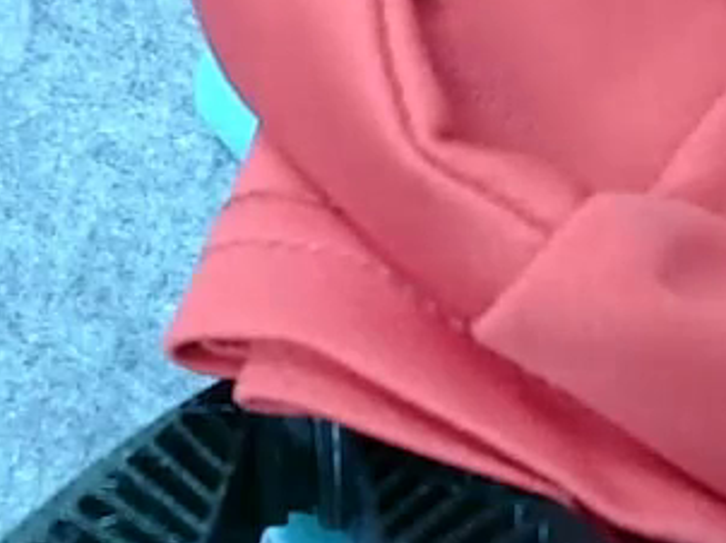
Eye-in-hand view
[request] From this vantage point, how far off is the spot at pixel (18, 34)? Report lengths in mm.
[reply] 171 mm
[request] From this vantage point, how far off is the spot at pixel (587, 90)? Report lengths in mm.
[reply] 112 mm
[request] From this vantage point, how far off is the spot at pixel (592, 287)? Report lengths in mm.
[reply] 83 mm
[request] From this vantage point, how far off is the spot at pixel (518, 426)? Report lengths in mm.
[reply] 93 mm
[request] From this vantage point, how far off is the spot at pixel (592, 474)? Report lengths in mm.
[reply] 93 mm
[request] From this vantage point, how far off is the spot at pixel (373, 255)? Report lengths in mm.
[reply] 98 mm
